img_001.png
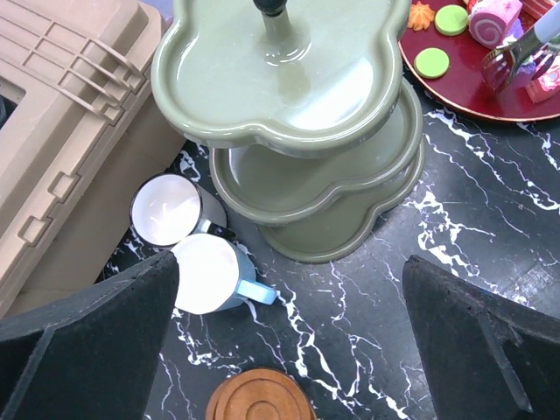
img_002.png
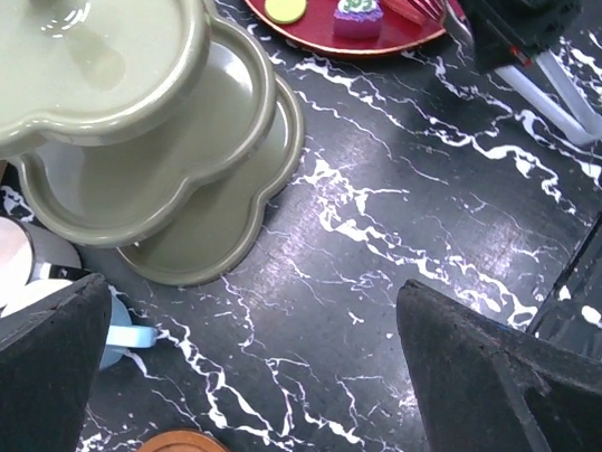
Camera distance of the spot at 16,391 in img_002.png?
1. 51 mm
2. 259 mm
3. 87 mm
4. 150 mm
3. 87 mm
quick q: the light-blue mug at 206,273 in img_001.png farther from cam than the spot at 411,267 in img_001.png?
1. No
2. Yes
2. Yes
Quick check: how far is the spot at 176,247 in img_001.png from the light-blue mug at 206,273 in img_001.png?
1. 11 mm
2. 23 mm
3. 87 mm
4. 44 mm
4. 44 mm
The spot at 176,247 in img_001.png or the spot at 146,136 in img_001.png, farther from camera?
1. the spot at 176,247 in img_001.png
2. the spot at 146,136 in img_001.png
2. the spot at 146,136 in img_001.png
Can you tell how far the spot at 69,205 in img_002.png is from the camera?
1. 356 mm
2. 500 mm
1. 356 mm
